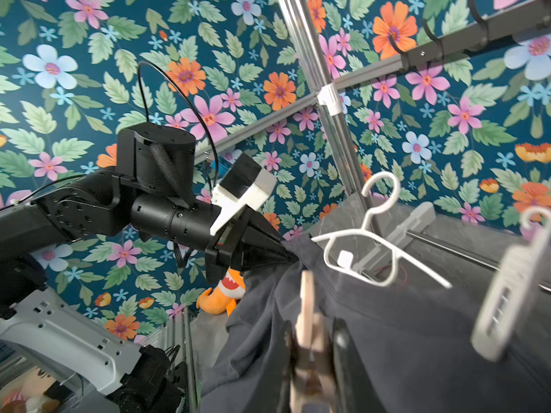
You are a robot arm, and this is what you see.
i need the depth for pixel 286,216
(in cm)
Maybe 89.7 cm.
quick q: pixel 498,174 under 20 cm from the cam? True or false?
False
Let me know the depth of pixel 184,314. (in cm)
Maybe 81.8 cm.
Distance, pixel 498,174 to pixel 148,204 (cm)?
~62.0 cm
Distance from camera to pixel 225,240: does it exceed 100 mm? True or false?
True
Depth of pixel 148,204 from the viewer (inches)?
The camera is 11.7 in from pixel 148,204.
